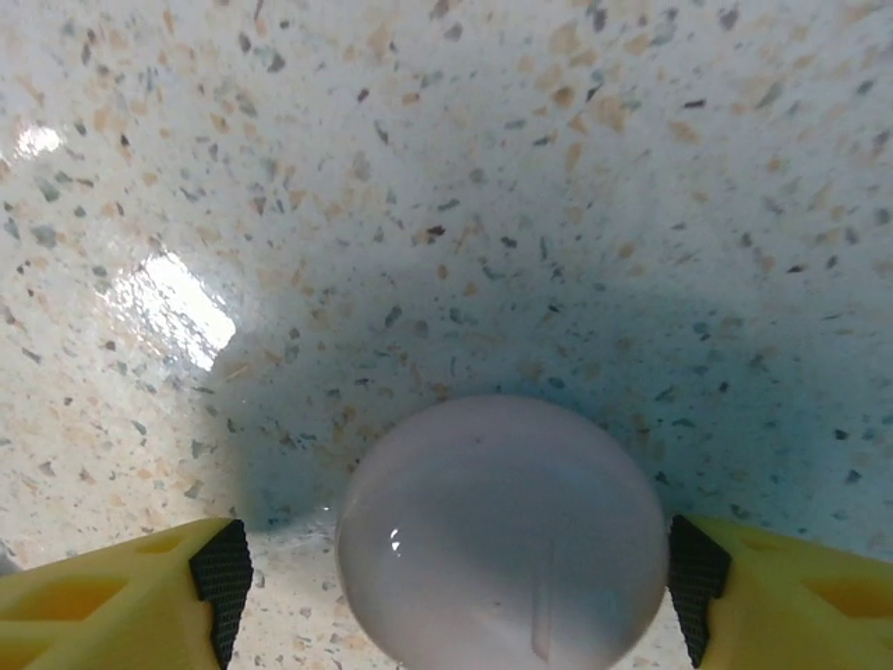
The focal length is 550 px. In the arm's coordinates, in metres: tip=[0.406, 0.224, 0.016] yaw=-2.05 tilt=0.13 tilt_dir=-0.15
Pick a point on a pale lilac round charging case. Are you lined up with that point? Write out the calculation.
Pale lilac round charging case: at (504, 538)
Going straight down, the gripper lands at: (456, 543)
Offset right in the image: about 0.007 m
Offset up in the image: about 0.012 m
Image right, in the arm's axes = (cos(yaw), sin(yaw)) = (cos(-2.05), sin(-2.05)) = (-0.461, -0.887)
Image up, in the arm's axes = (-sin(yaw), cos(yaw)) = (0.887, -0.461)
Move = offset right * image right + offset up * image up = 0.007 * (-0.461, -0.887) + 0.012 * (0.887, -0.461) = (0.007, -0.012) m
Goal = tip + move = (0.406, 0.224) + (0.007, -0.012) = (0.413, 0.212) m
Distance to move = sqrt(0.007^2 + (-0.012)^2) = 0.014 m
Lined up (within 0.02 m)? 0.014 < 0.02, so yes
